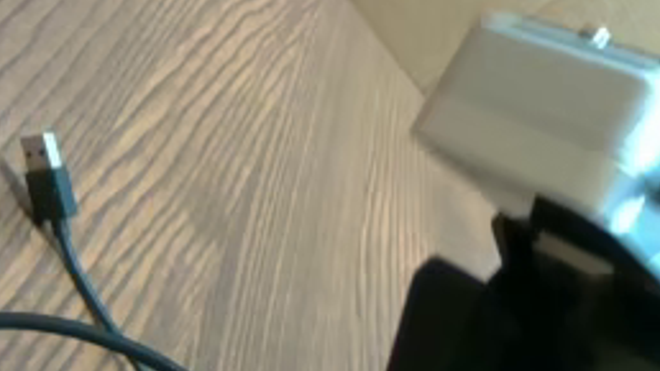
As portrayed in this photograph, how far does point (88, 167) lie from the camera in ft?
1.18

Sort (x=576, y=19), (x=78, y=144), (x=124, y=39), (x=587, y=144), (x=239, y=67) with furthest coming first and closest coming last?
(x=576, y=19) > (x=239, y=67) > (x=124, y=39) > (x=78, y=144) > (x=587, y=144)

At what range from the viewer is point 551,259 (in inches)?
6.85

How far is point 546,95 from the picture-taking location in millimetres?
119

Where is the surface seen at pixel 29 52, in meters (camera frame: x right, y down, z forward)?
(-0.120, -0.054, 0.373)

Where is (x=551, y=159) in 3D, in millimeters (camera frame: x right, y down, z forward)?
(31, -4, 115)

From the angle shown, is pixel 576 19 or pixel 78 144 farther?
pixel 576 19

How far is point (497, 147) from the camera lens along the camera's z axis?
0.12 m

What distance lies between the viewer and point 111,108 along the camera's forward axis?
1.306 ft

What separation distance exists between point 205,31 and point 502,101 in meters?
0.43

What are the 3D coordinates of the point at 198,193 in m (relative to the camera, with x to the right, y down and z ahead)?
(-0.060, 0.004, 0.415)

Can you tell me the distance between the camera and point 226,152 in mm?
464

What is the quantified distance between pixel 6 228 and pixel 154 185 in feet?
0.31

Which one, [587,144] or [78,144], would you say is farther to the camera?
[78,144]

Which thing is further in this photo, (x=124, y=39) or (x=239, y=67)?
(x=239, y=67)

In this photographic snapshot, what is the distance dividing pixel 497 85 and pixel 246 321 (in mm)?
279

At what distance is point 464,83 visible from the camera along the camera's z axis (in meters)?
0.13

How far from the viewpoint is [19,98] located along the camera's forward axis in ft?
1.14

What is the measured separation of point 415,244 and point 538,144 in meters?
0.51

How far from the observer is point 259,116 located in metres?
0.53

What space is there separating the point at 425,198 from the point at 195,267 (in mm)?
359

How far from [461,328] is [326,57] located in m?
0.55

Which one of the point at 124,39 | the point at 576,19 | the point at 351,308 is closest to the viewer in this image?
the point at 124,39
